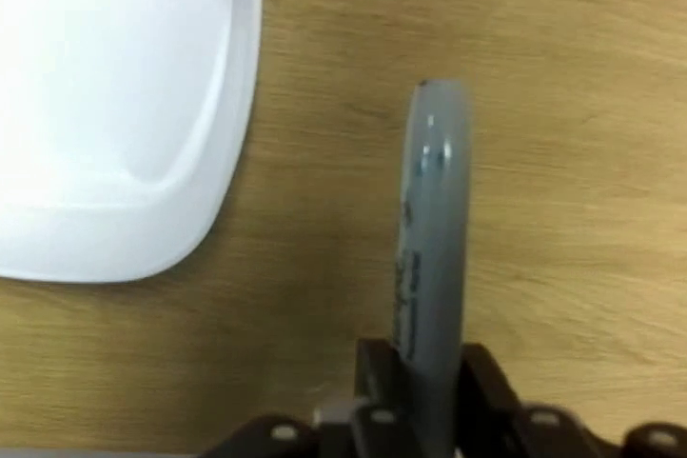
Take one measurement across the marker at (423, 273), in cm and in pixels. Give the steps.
Real span ≈ 1.5 cm
Edge pixels: (396, 272), (463, 276)
Span in the image = √((463 - 396)² + (276 - 272)²) = 67 px
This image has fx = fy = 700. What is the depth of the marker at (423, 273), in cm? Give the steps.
Depth = focal length × real span / span in the image = 700 × 1.5 / 67 = 15.7 cm
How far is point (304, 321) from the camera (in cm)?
38.8
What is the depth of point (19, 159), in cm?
32.4
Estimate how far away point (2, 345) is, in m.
0.375
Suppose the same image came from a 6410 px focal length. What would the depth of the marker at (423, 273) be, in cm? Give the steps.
Depth = focal length × real span / span in the image = 6410 × 1.5 / 67 = 143.5 cm
